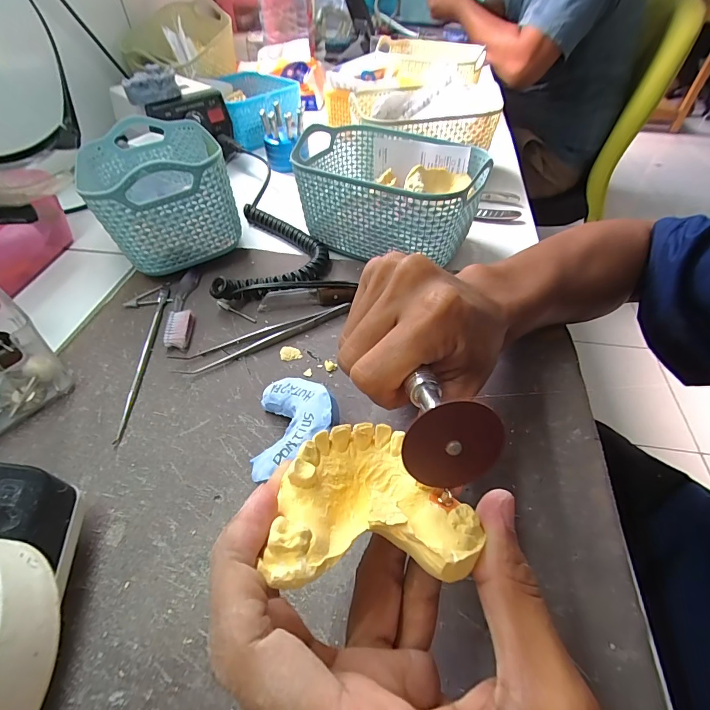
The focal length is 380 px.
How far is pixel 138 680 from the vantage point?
6.66 inches

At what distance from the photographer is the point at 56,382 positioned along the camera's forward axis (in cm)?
27.0

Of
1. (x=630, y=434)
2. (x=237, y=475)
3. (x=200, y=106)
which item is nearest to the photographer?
(x=237, y=475)

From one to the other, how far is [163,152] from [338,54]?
719 mm

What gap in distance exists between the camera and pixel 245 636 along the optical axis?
0.304 feet

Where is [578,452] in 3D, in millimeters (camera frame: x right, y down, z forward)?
(139, 61, 239)

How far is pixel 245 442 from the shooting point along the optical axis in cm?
24.7

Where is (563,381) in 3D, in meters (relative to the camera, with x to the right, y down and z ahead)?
(0.151, 0.019, 0.277)

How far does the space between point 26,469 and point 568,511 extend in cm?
27.9

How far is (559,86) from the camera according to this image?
0.940m

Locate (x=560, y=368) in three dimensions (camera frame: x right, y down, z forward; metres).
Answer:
(0.153, 0.010, 0.285)

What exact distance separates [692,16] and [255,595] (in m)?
1.205

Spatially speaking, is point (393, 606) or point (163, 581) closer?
point (393, 606)

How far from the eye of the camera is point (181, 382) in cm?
27.9

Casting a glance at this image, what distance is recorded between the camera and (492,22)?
2.644 feet

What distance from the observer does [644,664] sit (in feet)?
0.559

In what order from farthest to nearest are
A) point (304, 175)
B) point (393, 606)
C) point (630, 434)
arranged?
point (630, 434)
point (304, 175)
point (393, 606)

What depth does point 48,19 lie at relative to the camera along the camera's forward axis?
456mm

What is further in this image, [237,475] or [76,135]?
[76,135]

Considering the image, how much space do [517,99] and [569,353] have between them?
0.963 meters

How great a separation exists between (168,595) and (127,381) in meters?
0.153

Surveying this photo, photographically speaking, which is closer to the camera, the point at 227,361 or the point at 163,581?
the point at 163,581

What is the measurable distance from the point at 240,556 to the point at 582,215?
4.298ft
